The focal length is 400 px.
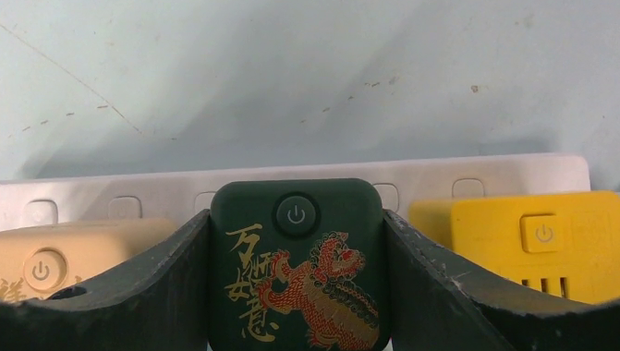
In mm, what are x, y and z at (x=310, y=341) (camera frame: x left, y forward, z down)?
(0, 118, 49)

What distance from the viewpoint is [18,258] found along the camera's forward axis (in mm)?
129

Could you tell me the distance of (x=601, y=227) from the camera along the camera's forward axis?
0.442 feet

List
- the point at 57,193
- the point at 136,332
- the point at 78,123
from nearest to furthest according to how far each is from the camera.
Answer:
the point at 136,332 < the point at 57,193 < the point at 78,123

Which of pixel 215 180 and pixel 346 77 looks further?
pixel 346 77

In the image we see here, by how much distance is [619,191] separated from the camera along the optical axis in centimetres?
22.5

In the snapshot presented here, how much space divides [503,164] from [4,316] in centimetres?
20.1

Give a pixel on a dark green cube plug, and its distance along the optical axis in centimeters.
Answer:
[297,270], 12.0 centimeters

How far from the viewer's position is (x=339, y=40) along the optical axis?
8.97 inches

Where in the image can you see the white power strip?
(302, 173)

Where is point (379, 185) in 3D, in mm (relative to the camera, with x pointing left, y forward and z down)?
(-33, 193, 5)

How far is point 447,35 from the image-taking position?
0.229 m

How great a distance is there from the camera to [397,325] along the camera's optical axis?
0.119 metres

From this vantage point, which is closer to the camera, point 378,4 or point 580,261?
point 580,261

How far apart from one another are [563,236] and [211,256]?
0.115 metres

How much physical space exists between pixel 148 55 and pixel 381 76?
0.440 feet

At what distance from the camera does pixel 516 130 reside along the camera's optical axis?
226 millimetres

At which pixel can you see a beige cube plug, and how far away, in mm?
[63,260], 130 mm

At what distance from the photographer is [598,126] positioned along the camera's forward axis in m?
0.227
